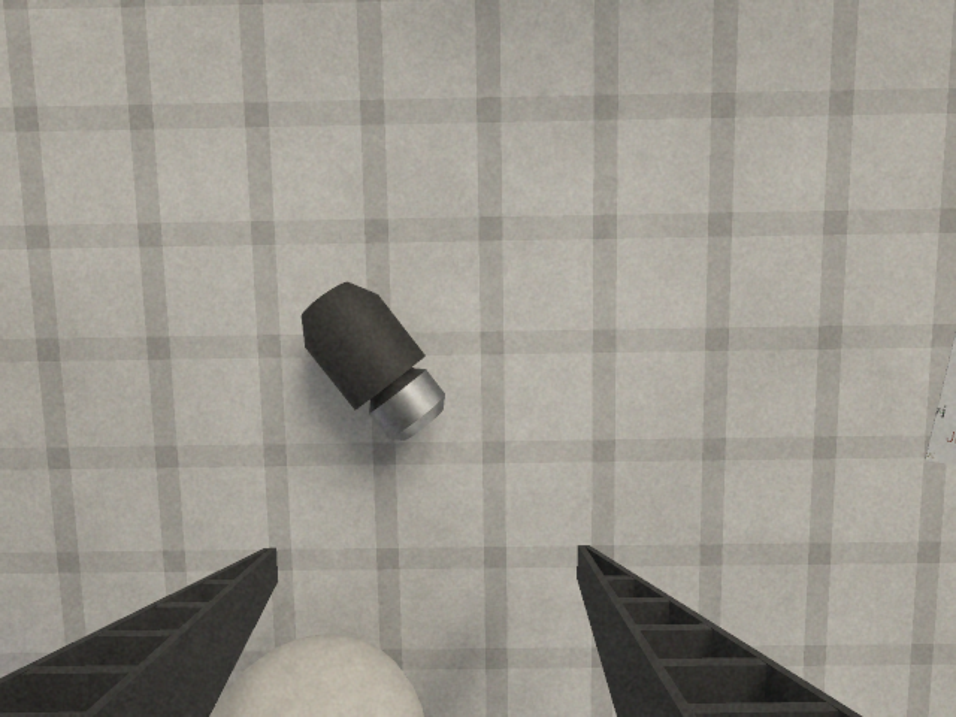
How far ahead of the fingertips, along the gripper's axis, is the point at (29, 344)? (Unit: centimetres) ~3.4 cm
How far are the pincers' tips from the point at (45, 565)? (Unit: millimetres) ~121 mm
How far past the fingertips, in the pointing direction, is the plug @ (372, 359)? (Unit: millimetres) ~8 mm
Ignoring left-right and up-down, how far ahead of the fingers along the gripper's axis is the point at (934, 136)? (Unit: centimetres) ~2.9 cm
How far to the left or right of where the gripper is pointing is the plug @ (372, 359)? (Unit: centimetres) 1.3 cm to the left
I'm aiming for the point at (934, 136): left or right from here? right
